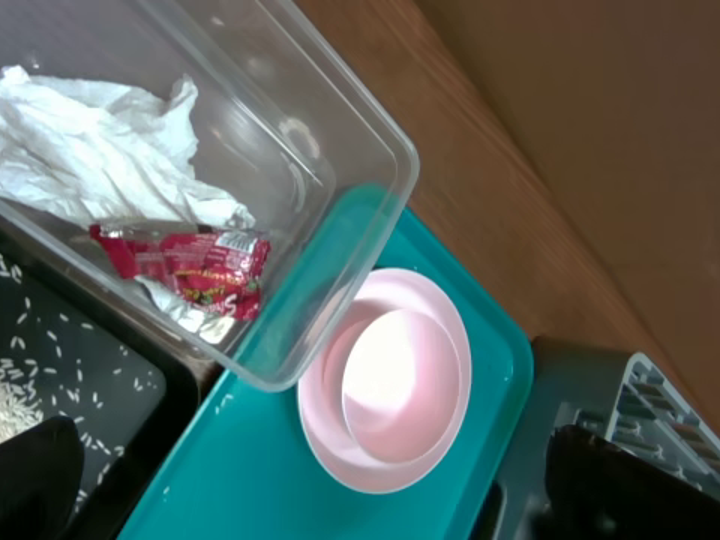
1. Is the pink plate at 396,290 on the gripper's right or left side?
right
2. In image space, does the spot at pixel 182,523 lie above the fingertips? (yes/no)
no
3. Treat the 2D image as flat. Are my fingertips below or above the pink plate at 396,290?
below
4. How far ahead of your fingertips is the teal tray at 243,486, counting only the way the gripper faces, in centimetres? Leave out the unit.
18.2
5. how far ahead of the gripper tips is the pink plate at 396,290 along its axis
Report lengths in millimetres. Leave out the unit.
304
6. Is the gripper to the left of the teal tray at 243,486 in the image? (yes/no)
no
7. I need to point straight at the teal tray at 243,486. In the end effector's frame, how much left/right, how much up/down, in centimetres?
5.5 to the left, then 22.9 down
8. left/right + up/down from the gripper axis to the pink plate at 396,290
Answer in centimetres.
6.8 to the right, then 12.9 down
